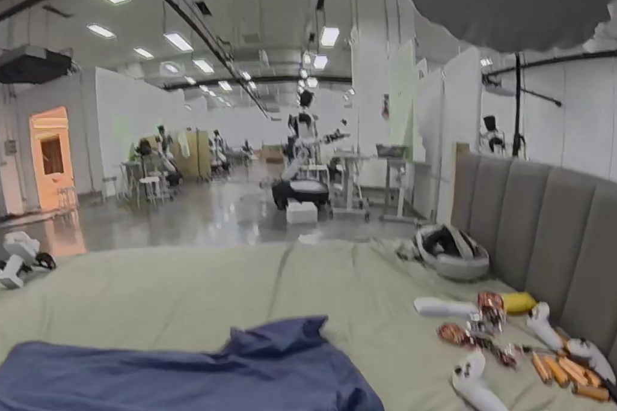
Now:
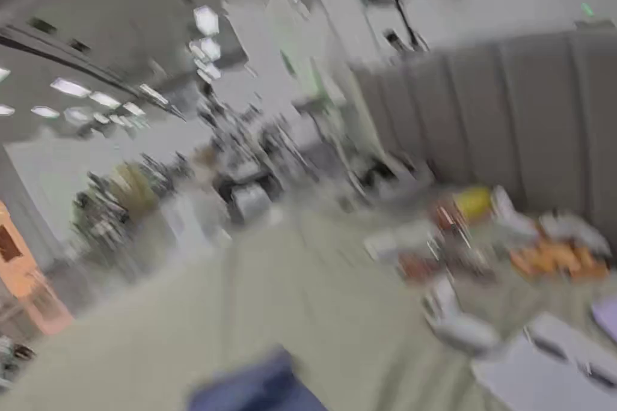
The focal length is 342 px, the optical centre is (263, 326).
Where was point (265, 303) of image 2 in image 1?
[313, 311]
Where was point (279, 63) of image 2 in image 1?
[379, 103]
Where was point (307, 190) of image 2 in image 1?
[353, 223]
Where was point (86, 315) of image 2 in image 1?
[123, 253]
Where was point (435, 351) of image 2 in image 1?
[455, 407]
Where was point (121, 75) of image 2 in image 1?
[229, 51]
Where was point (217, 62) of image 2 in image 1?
[319, 76]
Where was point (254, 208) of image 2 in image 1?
[300, 221]
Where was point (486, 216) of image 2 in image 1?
[524, 320]
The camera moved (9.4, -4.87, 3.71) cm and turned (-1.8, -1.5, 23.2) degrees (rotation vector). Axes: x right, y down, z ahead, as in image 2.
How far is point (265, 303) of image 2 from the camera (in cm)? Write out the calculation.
Match in image 1: (313, 311)
Lens distortion: small
Without the rotation = (313, 311) rotated by (1.8, 1.5, -23.2) degrees = (310, 280)
Parallax in x = 310 - 265 = 45 px
Pixels from centre = 310 - 263 = 47 px
Depth = (focal length * move right - pixels from centre * move ahead) / parallax = (342 * 9.4 - 47 * 3.71) / 45 = (3214.8 - 174.37) / 45 = 3040.43 / 45 = 67.6 cm
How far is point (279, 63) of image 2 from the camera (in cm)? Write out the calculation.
Match in image 1: (379, 103)
Lens distortion: too large to triangulate
Depth: about 471.2 cm
